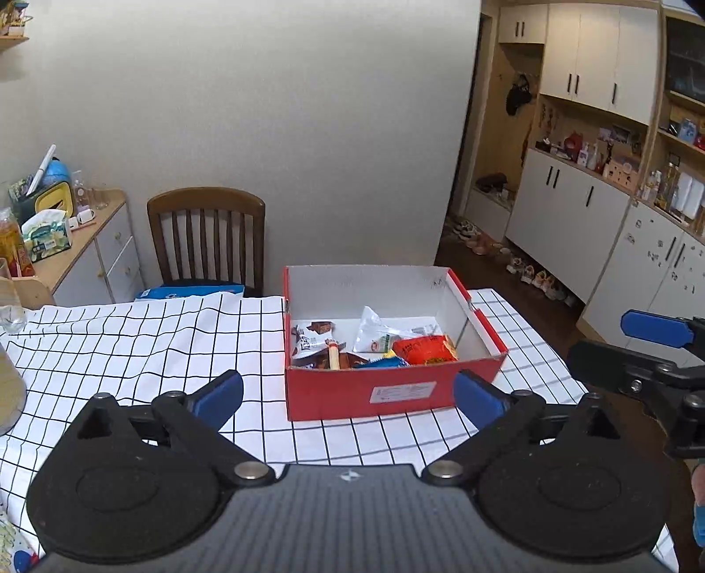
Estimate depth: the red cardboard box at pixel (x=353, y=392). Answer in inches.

14.6 inches

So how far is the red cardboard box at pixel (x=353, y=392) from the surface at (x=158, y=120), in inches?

41.6 inches

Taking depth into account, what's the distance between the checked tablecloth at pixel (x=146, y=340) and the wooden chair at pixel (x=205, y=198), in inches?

27.5 inches

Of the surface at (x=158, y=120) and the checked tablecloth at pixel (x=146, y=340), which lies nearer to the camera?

the checked tablecloth at pixel (x=146, y=340)

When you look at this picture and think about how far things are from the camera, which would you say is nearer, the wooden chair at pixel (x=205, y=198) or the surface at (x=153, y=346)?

the surface at (x=153, y=346)

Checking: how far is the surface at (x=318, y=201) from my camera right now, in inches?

47.0 inches

